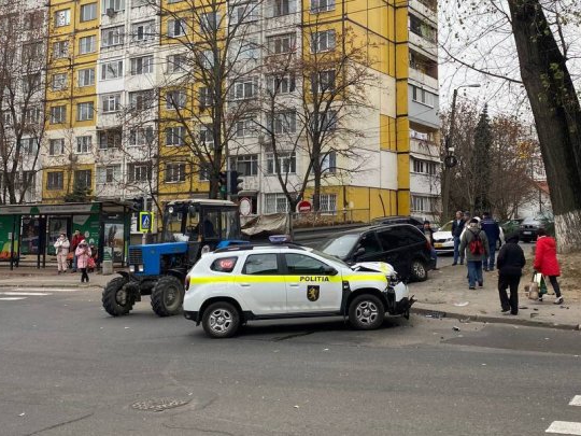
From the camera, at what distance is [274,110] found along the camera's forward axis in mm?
37622

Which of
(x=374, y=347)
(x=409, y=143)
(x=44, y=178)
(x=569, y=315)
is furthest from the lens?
(x=44, y=178)

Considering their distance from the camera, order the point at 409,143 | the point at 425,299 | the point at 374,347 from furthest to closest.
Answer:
the point at 409,143
the point at 425,299
the point at 374,347

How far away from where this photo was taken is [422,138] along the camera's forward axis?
5170cm

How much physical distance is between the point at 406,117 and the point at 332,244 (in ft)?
114

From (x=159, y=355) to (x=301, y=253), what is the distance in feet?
10.6

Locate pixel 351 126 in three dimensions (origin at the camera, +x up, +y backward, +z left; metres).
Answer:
(6.65, -43.98, -4.42)

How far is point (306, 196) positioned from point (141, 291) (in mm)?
31988

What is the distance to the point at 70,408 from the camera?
662 centimetres

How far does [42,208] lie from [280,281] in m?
20.4

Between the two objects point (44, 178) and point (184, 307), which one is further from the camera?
point (44, 178)

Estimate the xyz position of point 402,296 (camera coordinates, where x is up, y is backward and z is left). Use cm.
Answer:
(-151, -1163, -216)

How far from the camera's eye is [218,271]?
11.2m

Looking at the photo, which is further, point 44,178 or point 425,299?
point 44,178

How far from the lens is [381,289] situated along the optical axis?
11.2m

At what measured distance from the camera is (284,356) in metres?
9.23

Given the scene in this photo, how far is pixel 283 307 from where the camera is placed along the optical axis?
440 inches

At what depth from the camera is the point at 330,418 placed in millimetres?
5872

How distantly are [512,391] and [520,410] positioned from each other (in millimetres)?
795

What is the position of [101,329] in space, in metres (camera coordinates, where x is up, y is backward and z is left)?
(-2.37, -12.80, 4.00)

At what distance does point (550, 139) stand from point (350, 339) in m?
9.97

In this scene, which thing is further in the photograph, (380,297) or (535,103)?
(535,103)

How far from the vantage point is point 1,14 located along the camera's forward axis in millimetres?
39496
